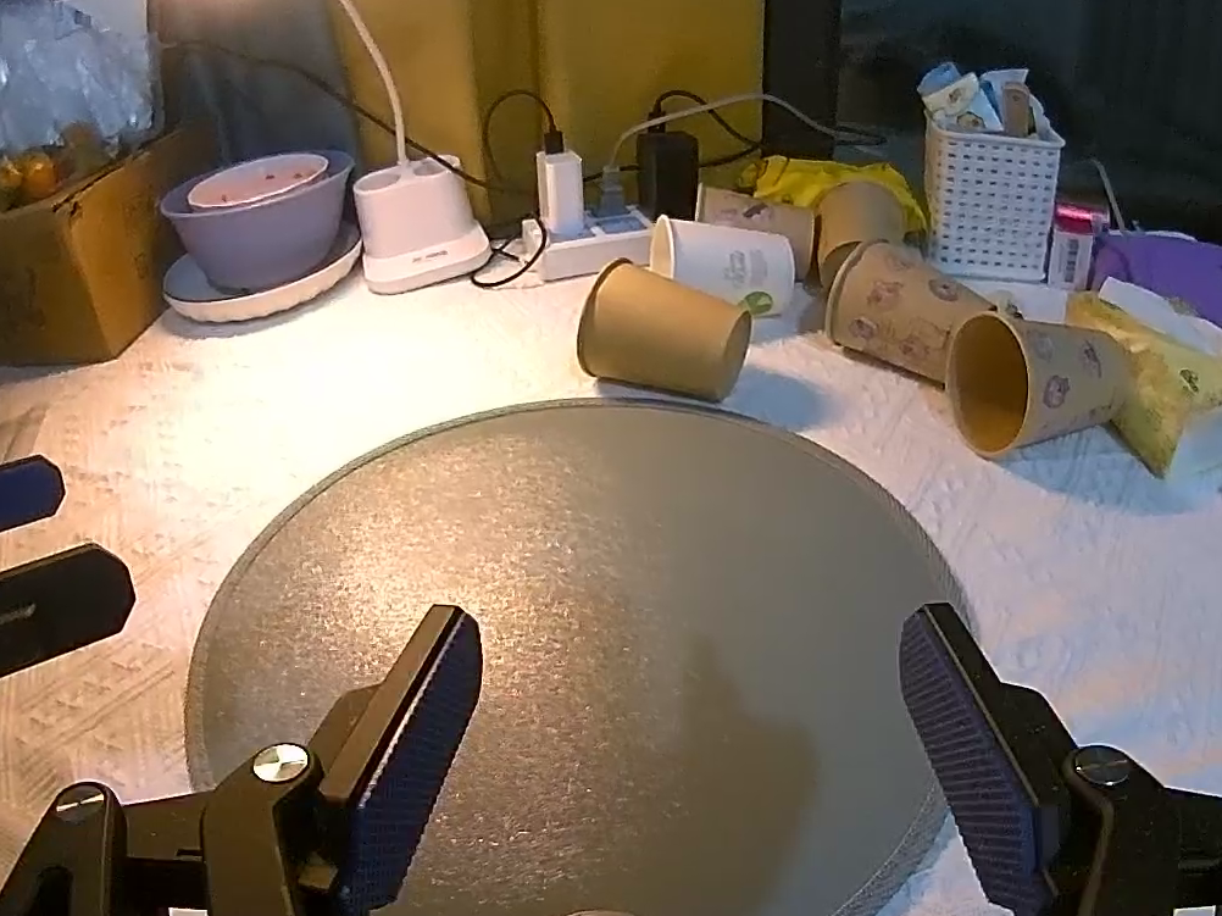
[request] To bring the white basket at x=994, y=187 to the purple bowl at x=270, y=242, is the motion to the right or to the left in the image?
1) right
2) left
[reply] 2) left
[request] relative to the plain brown paper cup at x=649, y=329, is the purple bowl at x=270, y=242 left or right in the picture?
1) right
2) left
[reply] 2) left
[request] quick one: does the white basket at x=994, y=187 move right or left to get to the white cup at x=737, y=264?
1) left
2) right
[reply] 1) left
[request] Check this for me: is the plain brown paper cup at x=649, y=329 wider than 3in?
1) Yes
2) No
[reply] 2) No
[request] Toward the plain brown paper cup at x=649, y=329, does the white basket at x=994, y=187 need to move up or down in the image?
1) down
2) up
[reply] 1) down
